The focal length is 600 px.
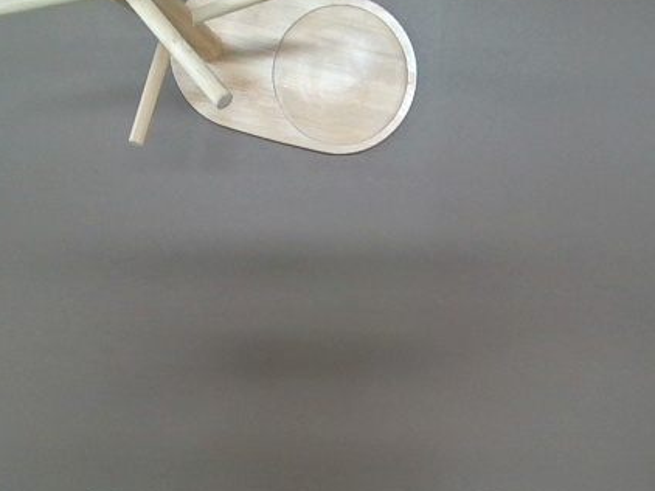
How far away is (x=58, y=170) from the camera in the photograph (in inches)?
22.10

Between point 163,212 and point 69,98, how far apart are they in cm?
12.9

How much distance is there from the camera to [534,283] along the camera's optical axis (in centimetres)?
58.1

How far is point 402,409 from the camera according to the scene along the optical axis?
60.2 cm

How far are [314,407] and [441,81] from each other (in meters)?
0.337

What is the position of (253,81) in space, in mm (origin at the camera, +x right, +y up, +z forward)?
(-65, 144, 541)

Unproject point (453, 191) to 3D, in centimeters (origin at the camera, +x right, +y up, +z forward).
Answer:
(11.9, 5.0, 56.6)

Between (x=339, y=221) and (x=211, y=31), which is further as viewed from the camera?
(x=339, y=221)

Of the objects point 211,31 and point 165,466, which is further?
point 165,466

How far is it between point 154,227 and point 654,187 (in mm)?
474

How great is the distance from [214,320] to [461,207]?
0.261 m

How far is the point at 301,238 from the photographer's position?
573mm

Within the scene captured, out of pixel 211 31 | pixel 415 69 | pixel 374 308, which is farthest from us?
pixel 374 308

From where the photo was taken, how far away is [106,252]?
0.574m

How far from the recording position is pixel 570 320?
0.587 m

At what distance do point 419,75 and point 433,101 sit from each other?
0.087ft

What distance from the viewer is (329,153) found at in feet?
1.812

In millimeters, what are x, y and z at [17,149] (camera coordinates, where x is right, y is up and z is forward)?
(-283, 87, 558)

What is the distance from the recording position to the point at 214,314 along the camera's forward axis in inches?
23.04

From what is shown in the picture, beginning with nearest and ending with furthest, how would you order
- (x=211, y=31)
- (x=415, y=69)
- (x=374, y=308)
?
(x=211, y=31) → (x=415, y=69) → (x=374, y=308)

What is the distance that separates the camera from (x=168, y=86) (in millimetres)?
549

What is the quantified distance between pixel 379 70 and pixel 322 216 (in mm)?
140

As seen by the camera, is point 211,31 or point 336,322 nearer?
point 211,31
